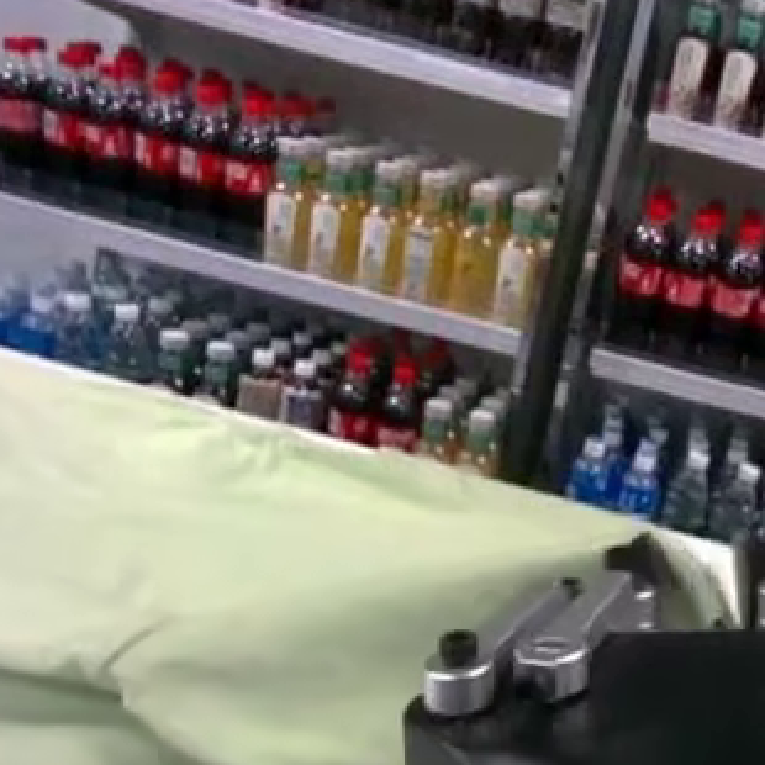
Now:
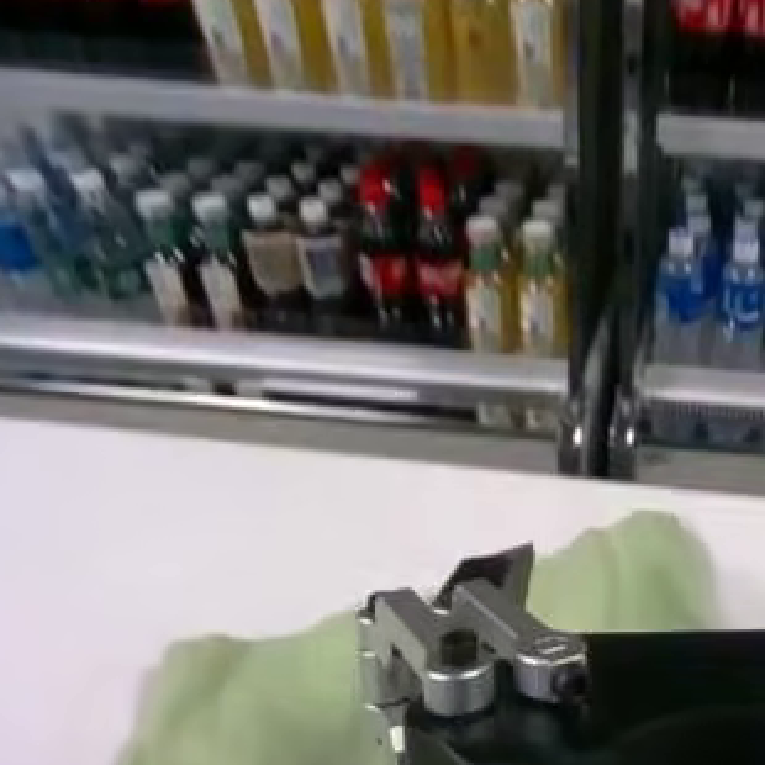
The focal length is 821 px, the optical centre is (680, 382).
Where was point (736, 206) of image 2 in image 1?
[644, 430]
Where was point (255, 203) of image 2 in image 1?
[259, 353]
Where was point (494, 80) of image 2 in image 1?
[476, 298]
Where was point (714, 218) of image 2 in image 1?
[625, 436]
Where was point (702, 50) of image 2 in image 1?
[634, 307]
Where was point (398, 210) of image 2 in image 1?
[373, 381]
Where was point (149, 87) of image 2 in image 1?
[209, 251]
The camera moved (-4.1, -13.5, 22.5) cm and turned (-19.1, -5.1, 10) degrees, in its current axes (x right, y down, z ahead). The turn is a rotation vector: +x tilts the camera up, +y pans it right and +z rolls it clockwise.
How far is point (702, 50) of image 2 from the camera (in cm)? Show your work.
In image 1: (634, 307)
Lens distortion: small
Without the rotation = (634, 307) rotated by (19.1, 5.1, -10) degrees = (668, 16)
Parallax in x = 668 - 702 = -34 px
Pixels from centre = 668 - 680 = -12 px
Depth = (focal length * move right - pixels from centre * move ahead) / parallax = (821 * (-4.1) - (-12) * 22.5) / (-34) = (-3366.1 - (-270)) / (-34) = -3096.1 / (-34) = 91.1 cm
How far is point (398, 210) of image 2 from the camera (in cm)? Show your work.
In image 1: (373, 381)
Lens distortion: small
Without the rotation = (373, 381) rotated by (19.1, 5.1, -10) degrees = (422, 152)
Parallax in y = 152 - 210 = -58 px
Pixels from centre = 152 - 382 = -230 px
Depth = (focal length * move down - pixels from centre * move ahead) / parallax = (821 * (-13.5) - (-230) * 22.5) / (-58) = (-11083.5 - (-5175)) / (-58) = -5908.5 / (-58) = 101.9 cm
